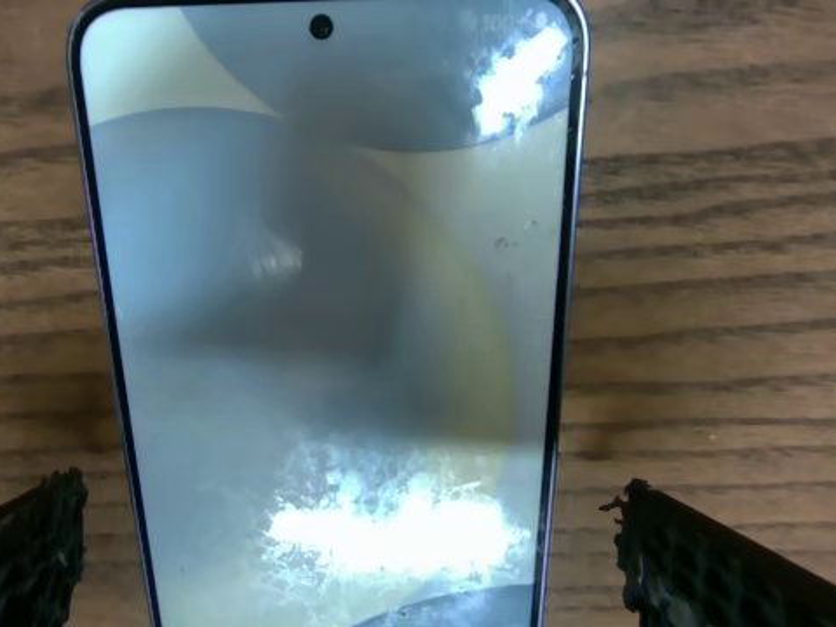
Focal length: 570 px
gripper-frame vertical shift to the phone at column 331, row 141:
6 cm up
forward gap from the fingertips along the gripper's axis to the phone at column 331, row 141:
2 cm
